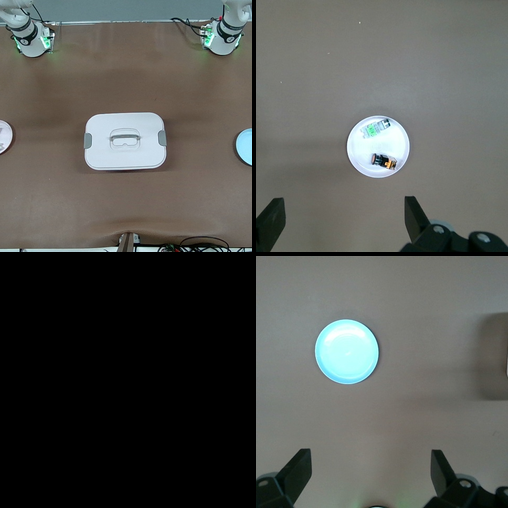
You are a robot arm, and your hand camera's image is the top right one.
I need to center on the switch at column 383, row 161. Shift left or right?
Right.
